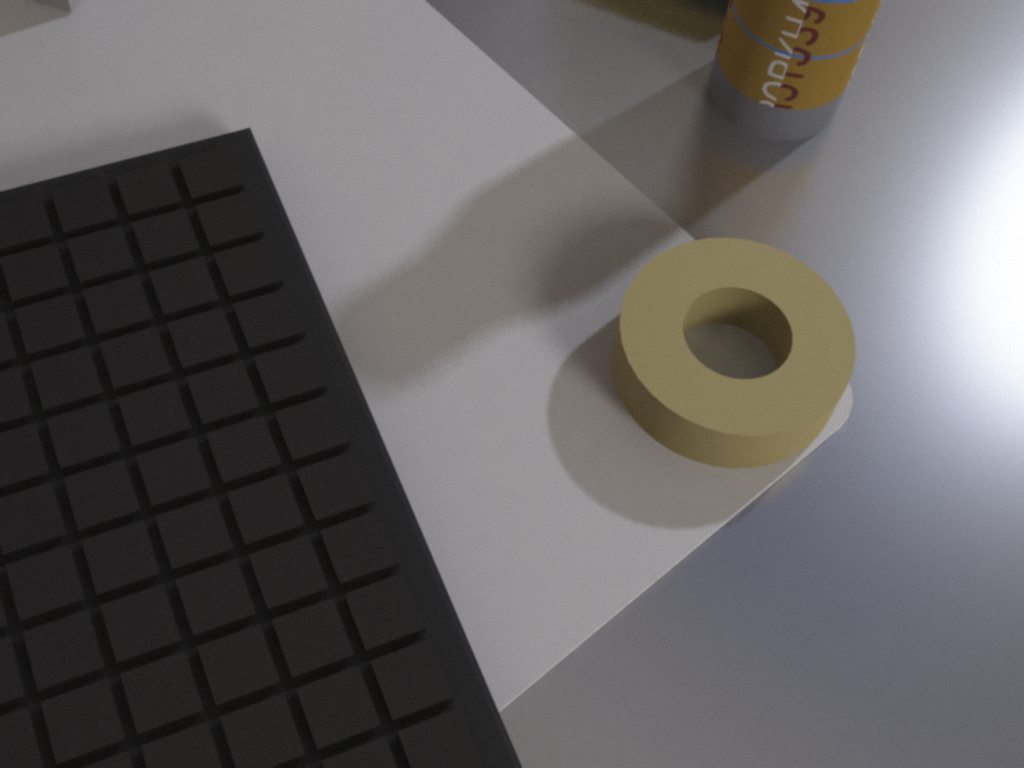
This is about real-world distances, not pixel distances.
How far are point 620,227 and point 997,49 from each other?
16.9 cm

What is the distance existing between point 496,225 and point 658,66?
9.4 centimetres

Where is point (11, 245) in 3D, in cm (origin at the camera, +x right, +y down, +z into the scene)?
(-14.4, -4.0, 39.4)

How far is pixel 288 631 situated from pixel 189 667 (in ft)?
0.08

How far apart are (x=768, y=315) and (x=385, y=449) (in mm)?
122

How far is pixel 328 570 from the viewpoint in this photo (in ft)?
1.15

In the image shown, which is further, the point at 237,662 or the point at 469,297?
the point at 469,297

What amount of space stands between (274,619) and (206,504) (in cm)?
3.7

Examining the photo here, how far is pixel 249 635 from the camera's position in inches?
13.30

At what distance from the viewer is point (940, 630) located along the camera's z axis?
1.225 ft

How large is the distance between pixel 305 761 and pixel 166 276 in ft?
0.48

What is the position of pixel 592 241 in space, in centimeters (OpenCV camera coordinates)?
(2.5, -4.5, 43.2)

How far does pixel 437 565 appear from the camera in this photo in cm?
37.0

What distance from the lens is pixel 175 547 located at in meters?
0.35

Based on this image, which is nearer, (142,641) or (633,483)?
(142,641)

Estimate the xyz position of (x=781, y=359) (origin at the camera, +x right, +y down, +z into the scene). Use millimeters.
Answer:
(80, -7, 407)

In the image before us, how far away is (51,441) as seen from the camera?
1.198 ft

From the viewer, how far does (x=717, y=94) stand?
0.47 m

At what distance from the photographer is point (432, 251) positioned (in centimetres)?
42.5

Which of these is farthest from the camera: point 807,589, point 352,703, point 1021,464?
point 1021,464

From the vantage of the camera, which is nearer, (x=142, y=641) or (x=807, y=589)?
(x=142, y=641)

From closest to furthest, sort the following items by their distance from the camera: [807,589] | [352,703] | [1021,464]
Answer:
[352,703], [807,589], [1021,464]

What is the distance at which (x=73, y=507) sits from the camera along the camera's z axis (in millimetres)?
352
